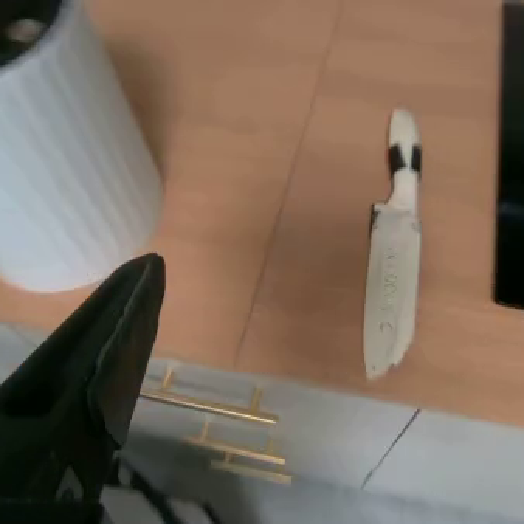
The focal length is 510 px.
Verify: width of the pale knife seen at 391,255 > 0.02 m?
Yes.
